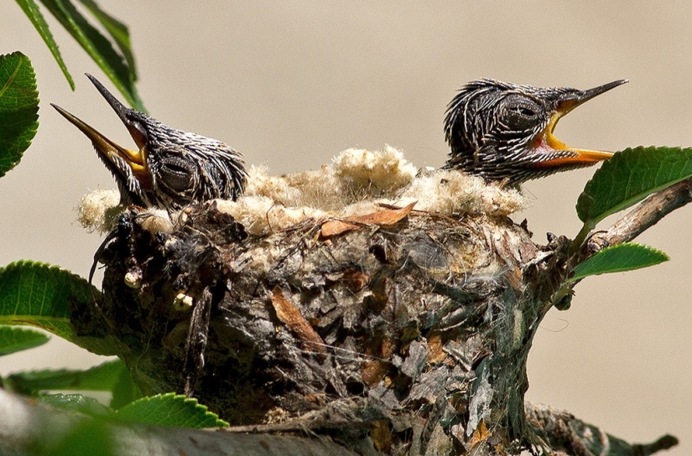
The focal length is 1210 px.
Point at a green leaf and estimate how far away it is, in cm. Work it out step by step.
Pixel: (69, 379)
Opposite edges: (6, 383), (128, 374)
Apparent size = sqrt((128 - 6)**2 + (383 - 374)**2) = 122 px
Physical size ~ 1.2 cm
Distance = focal length * physical size / apparent size = 1210 * 1.2 / 122 = 11.9 cm
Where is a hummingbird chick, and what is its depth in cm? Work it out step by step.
Pixel: (163, 161)
Opposite edges: (51, 104), (242, 191)
Apparent size = sqrt((242 - 51)**2 + (191 - 104)**2) = 210 px
Physical size ~ 2.3 cm
Distance = focal length * physical size / apparent size = 1210 * 2.3 / 210 = 13.3 cm
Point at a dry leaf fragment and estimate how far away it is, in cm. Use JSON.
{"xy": [365, 220], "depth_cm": 11.8}
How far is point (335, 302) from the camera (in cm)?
11.3
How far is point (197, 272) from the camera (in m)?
0.113
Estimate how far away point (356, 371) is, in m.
0.109
